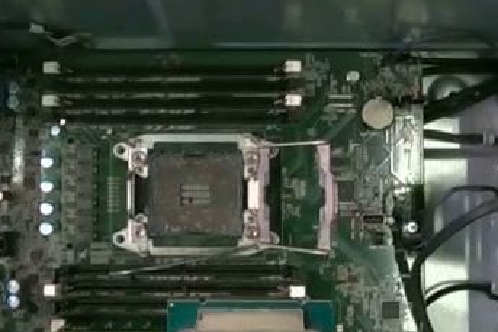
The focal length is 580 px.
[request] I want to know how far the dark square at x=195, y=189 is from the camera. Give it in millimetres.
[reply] 360
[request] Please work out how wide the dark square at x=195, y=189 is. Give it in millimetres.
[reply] 60
